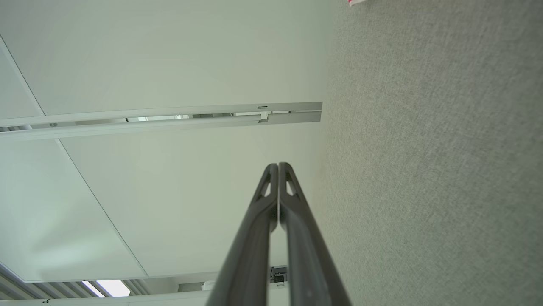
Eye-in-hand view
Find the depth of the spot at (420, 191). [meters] About 0.166m.
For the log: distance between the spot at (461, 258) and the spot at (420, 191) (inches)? About 2.0in.
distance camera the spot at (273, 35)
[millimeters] About 632mm.
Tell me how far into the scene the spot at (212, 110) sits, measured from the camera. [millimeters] About 748mm.
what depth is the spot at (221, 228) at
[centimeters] About 106.9cm.
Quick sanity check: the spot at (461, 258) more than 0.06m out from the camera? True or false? True.
